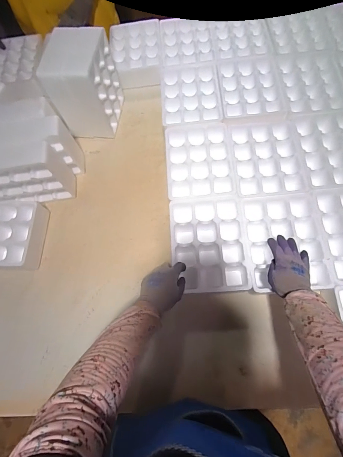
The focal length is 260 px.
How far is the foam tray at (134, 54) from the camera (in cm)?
98.0
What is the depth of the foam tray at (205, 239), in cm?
67.4
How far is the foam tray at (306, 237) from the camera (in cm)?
65.6
